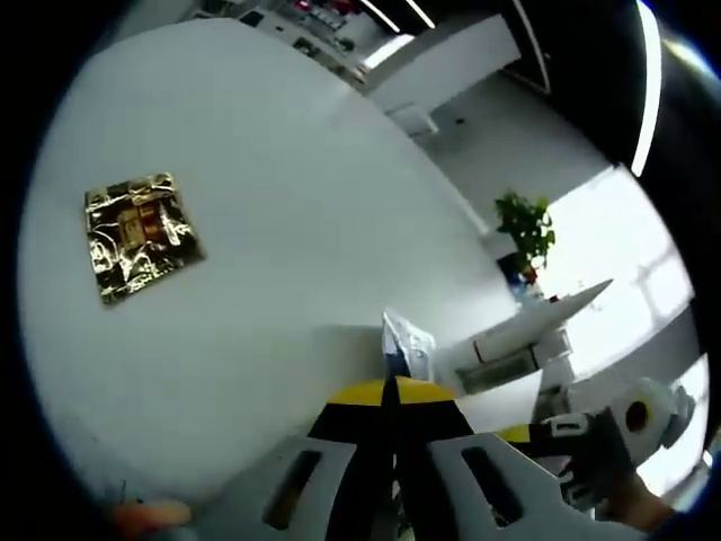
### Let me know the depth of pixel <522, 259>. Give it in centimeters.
97.2cm

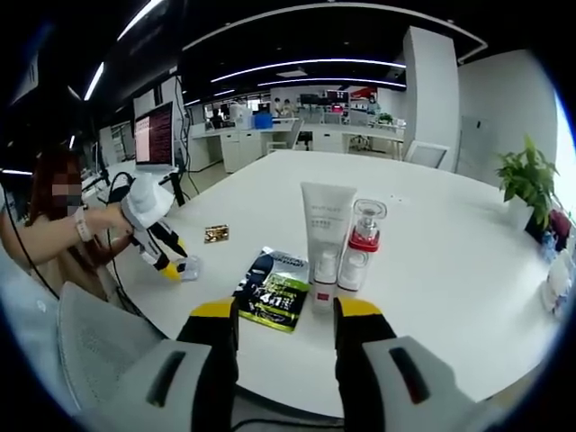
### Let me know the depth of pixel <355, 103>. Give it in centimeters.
456.3cm

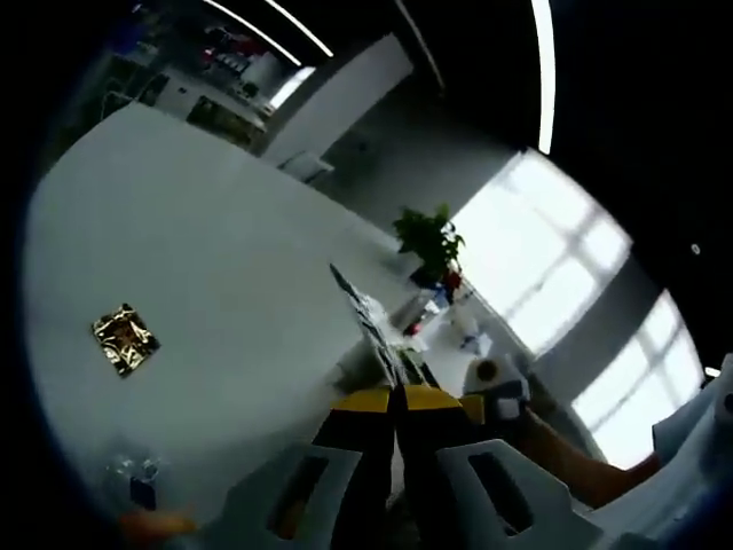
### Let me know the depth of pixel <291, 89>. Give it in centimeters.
355.3cm

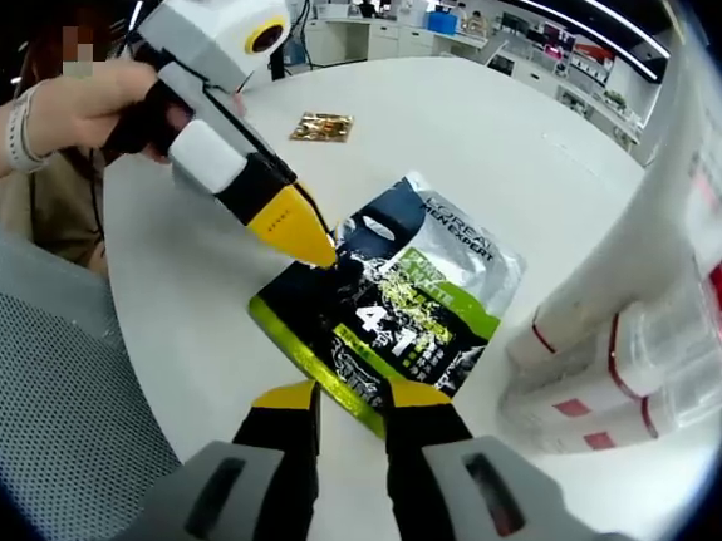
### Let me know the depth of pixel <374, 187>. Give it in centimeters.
20.7cm

